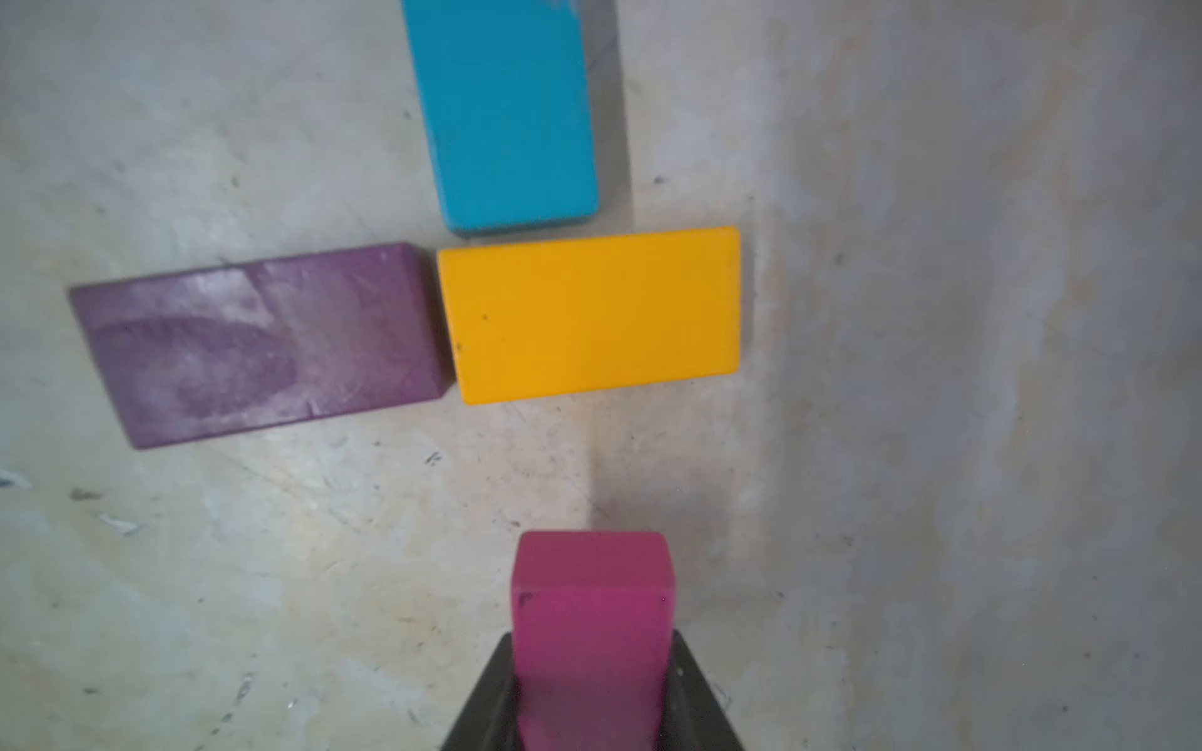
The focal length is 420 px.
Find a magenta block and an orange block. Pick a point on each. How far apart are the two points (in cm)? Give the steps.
Magenta block: pixel (592, 618), depth ≈ 7.3 cm
Orange block: pixel (590, 314), depth ≈ 8.7 cm
Gap across the image ≈ 5.2 cm
Depth gap = 8.7 − 7.3 = 1.4 cm
Total distance = √(gap across the image² + depth gap²) = √(5.2² + 1.4²) = 5.4 cm
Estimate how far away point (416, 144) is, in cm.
8.8
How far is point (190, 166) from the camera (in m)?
0.084
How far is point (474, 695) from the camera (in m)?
0.072
